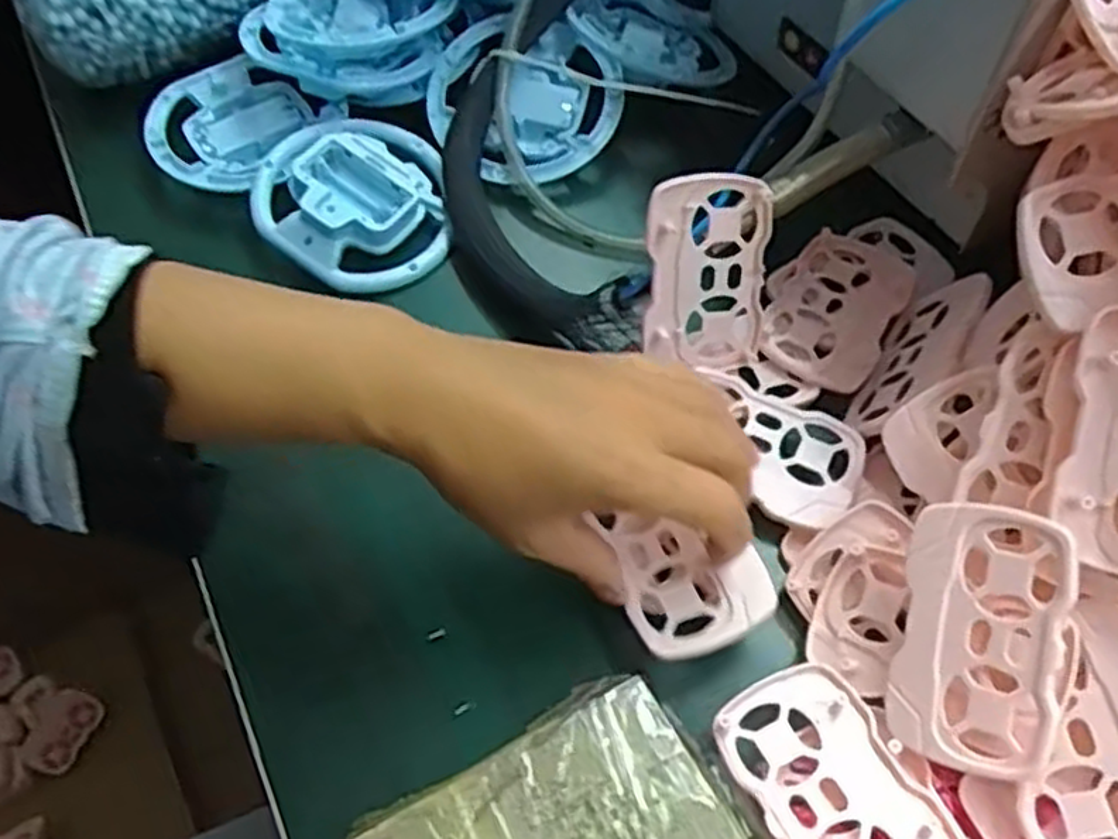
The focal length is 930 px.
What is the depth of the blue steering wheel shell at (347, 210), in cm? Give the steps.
Edge pixels: (249, 205), (443, 205)
Actual span ≈ 10.1 cm
Apparent span = 443 - 249 = 194 px
Depth = focal length · actual span / apparent span = 930 · 10.1 / 194 = 48.4 cm
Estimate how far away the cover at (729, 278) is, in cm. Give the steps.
Edge pixels: (712, 172), (702, 367)
Actual span ≈ 8.5 cm
Apparent span = √((712 - 702)² + (367 - 172)²) = 195 px
Depth = focal length · actual span / apparent span = 930 · 8.5 / 195 = 40.5 cm
